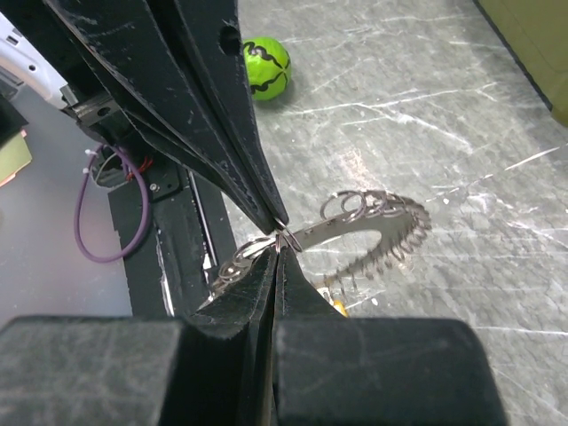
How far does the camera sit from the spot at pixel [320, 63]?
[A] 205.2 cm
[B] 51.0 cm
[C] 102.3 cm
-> B
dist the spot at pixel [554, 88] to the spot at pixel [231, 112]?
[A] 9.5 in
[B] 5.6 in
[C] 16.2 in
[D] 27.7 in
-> C
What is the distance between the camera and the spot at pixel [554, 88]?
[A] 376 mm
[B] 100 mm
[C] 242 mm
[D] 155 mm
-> A
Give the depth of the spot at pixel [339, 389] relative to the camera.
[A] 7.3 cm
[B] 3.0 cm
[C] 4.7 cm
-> B
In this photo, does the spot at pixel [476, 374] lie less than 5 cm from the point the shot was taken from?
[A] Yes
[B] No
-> A
